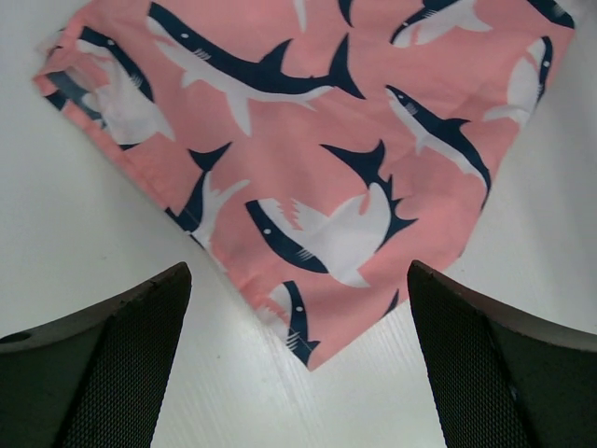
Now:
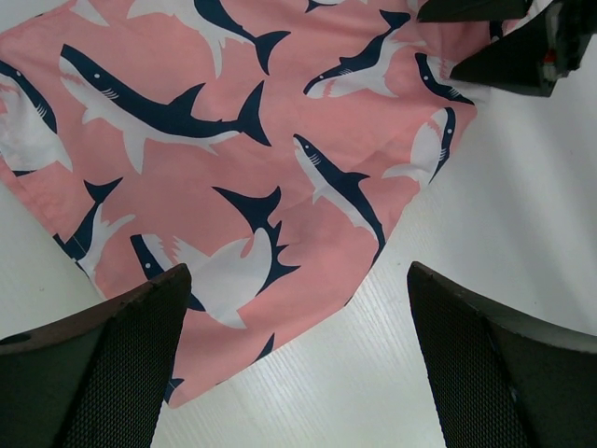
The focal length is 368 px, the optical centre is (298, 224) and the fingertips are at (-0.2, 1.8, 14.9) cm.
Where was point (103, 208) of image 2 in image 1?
[211, 176]
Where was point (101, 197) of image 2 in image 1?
[208, 165]
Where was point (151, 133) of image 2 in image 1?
[250, 92]
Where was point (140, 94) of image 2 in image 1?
[230, 53]
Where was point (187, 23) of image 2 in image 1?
out of view
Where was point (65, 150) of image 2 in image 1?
[165, 119]
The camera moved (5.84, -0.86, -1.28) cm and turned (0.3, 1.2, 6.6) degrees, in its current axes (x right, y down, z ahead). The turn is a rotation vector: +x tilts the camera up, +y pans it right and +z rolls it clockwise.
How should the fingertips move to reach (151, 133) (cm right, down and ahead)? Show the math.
In image 1: (250, 92)
Lens distortion: small
Without the rotation = (250, 92) rotated by (-0.3, -1.2, -6.6) degrees = (227, 101)
Shift in x = 227 - 151 = 76 px
Pixels from centre = 227 - 298 = -71 px
Depth = (focal length * move right - pixels from centre * move ahead) / shift = (368 * 5.84 - (-71) * (-1.28)) / 76 = (2149.12 - 90.88) / 76 = 2058.24 / 76 = 27.1 cm
Right of the camera = (x - centre x) * depth / focal length = (151 - 298) * 27.1 / 368 = -10.8 cm
Down from the camera = (y - centre y) * depth / focal length = (133 - 224) * 27.1 / 368 = -6.7 cm
Offset = (right, down, depth) - fingertips = (-10.8, -6.7, 27.1) - (-0.2, 1.8, 14.9) = (-10.6, -8.5, 12.2) cm
Between the fingers? no
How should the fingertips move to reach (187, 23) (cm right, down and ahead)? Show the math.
In image 1: out of view, so can't triangulate
Estimated depth ≈ 28.3 cm
Right of the camera ≈ -8.6 cm
Down from the camera ≈ -15.6 cm
Offset = (right, down, depth) - fingertips = (-8.6, -15.6, 28.3) - (-0.2, 1.8, 14.9) = (-8.4, -17.4, 13.4) cm
Between the fingers? no
